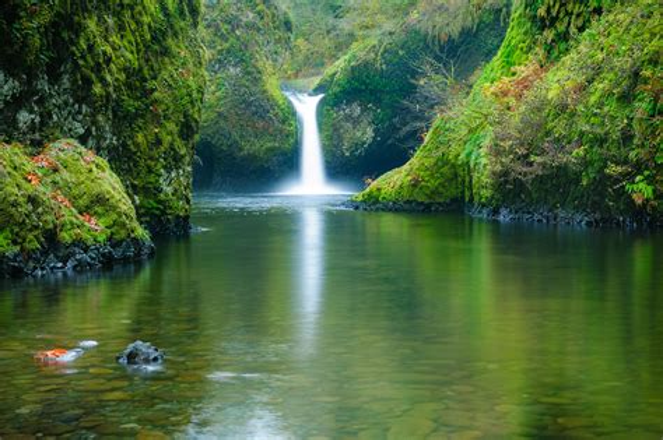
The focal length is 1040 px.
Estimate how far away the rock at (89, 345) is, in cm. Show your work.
Endpoints: (78, 345), (98, 344)
Real size ~ 22.5 cm
Size in the image = sqrt((98 - 78)**2 + (345 - 344)**2) = 20 px
Depth = focal length * real size / size in the image = 1040 * 22.5 / 20 = 1170.0 cm
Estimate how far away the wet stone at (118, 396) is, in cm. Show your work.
Endpoints: (102, 396), (130, 395)
Real size ~ 25.0 cm
Size in the image = sqrt((130 - 102)**2 + (396 - 395)**2) = 28 px
Depth = focal length * real size / size in the image = 1040 * 25.0 / 28 = 928.6 cm
